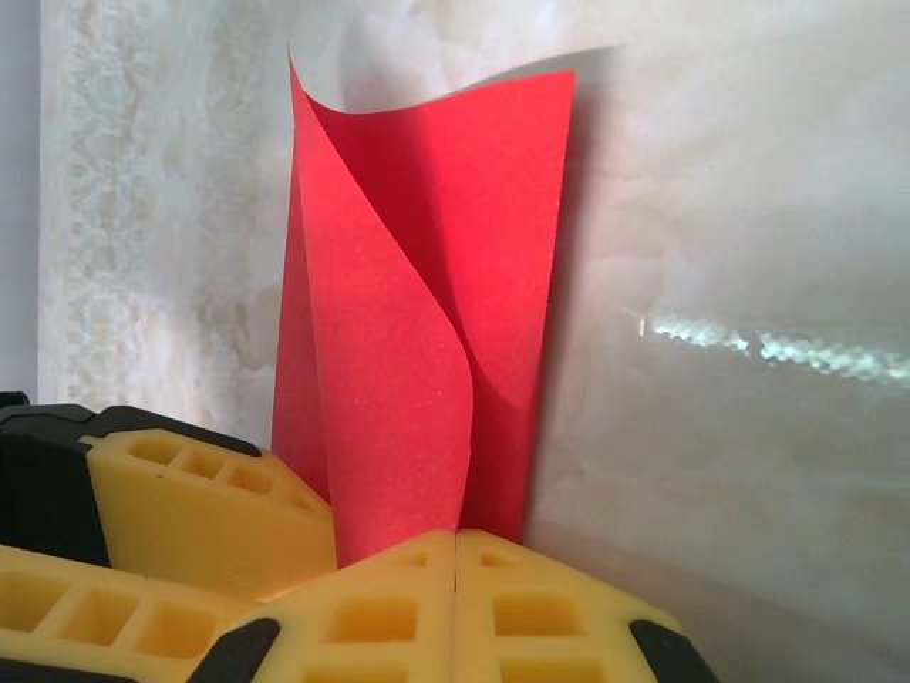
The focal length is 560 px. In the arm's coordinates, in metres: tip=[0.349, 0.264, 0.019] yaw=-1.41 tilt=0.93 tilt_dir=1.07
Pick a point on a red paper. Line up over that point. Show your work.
Red paper: at (424, 226)
Where the gripper would land: (493, 548)
Gap right in the image ≈ -0.007 m
Gap up in the image ≈ 0.058 m
Image right, in the arm's axes = (cos(yaw), sin(yaw)) = (cos(-1.41), sin(-1.41)) = (0.160, -0.987)
Image up, in the arm's axes = (-sin(yaw), cos(yaw)) = (0.987, 0.160)
Move = gap right × image right + gap up × image up = -0.007 × (0.160, -0.987) + 0.058 × (0.987, 0.160) = (0.056, 0.016) m
New position = tip + move = (0.349, 0.264) + (0.056, 0.016) = (0.405, 0.280) m
Distance to move = √(0.056² + 0.016²) = 0.058 m
Lined up before the move (within 0.02 m)? 0.058 ≥ 0.02, so no
